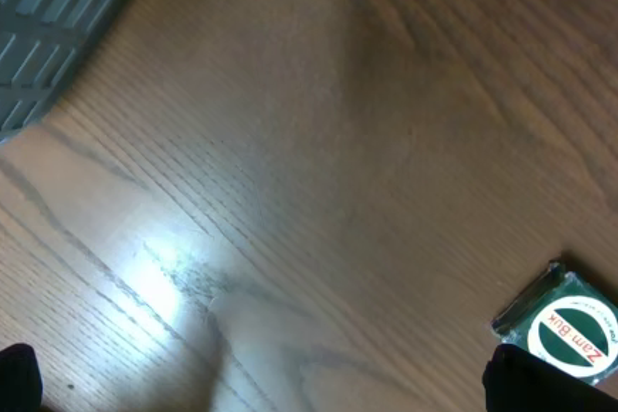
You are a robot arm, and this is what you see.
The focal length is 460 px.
### What lateral offset do the fingertips have to make up to be aligned with the green pack in centimetres? Digits only. Use signs: + is right.
19

### remaining fingertip advance to the green pack in centimetres? Digits only.
16

